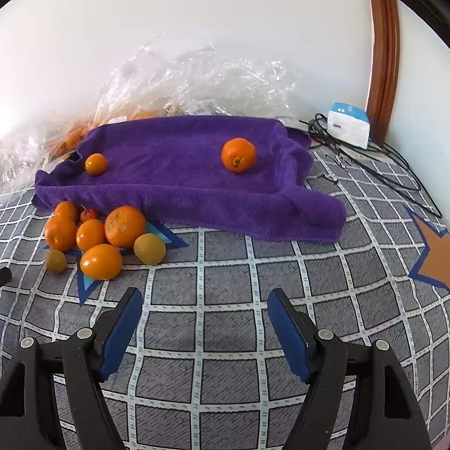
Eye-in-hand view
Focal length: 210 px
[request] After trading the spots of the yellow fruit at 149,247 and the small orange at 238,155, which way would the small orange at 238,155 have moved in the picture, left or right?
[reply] left
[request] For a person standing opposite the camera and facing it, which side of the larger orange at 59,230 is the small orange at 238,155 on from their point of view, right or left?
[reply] left
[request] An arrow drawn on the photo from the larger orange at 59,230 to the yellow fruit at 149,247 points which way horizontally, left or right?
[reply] right
